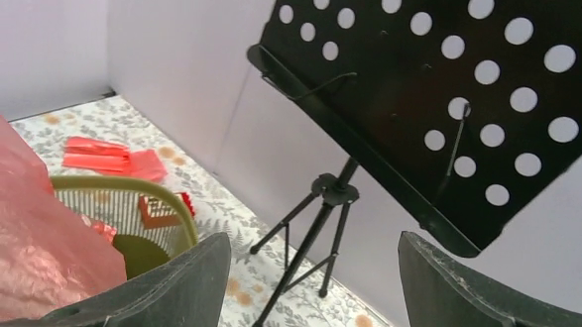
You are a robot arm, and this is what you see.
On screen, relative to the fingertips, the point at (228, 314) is lower.
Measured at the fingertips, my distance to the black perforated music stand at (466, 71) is 30.8 cm.
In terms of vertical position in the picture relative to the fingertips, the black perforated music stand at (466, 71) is further up.
